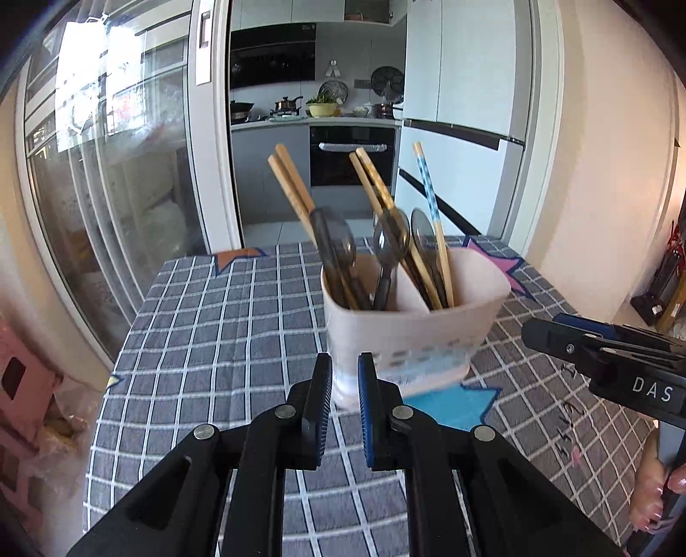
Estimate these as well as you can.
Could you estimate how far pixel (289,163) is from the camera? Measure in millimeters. about 185mm
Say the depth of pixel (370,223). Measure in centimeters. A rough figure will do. about 191cm
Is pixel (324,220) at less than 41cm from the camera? yes
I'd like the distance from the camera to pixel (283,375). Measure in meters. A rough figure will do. about 0.27m
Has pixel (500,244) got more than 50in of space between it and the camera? no
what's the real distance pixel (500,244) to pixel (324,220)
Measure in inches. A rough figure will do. about 21in
